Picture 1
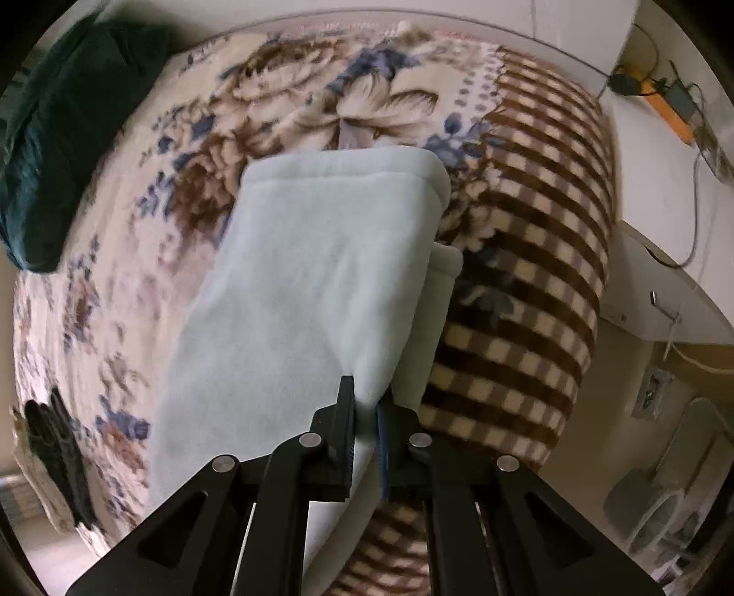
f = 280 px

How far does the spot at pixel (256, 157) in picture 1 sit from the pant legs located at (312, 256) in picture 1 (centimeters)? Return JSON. {"result_cm": 13}
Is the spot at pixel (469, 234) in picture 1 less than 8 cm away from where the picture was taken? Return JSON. {"result": false}
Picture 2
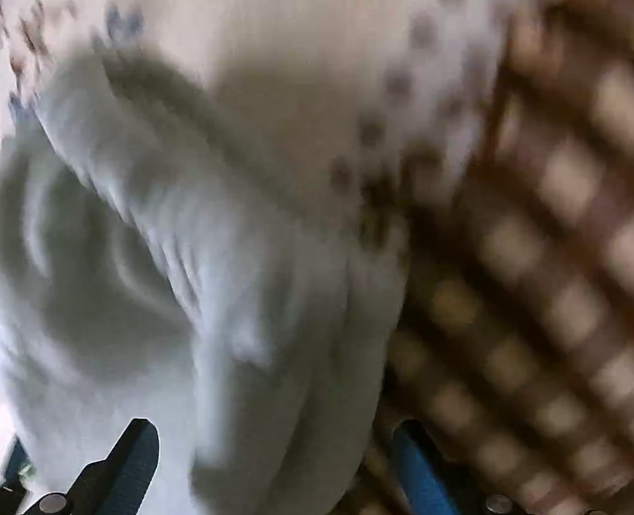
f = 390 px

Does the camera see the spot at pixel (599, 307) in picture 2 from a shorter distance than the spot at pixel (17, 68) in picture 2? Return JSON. {"result": true}
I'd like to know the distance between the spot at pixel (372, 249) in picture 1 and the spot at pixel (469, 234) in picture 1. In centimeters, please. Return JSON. {"result_cm": 6}
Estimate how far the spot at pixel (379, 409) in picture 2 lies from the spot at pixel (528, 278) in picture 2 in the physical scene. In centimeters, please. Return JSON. {"result_cm": 10}
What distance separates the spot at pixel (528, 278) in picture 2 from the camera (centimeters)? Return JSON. {"result_cm": 13}
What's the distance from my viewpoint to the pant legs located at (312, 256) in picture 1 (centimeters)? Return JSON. {"result_cm": 13}
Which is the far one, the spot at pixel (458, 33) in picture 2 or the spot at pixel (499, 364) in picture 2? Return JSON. {"result": "spot at pixel (499, 364) in picture 2"}
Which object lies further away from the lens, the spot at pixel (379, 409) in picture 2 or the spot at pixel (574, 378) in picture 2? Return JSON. {"result": "spot at pixel (379, 409) in picture 2"}
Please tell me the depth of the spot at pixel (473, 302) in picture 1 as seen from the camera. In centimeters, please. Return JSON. {"result_cm": 14}
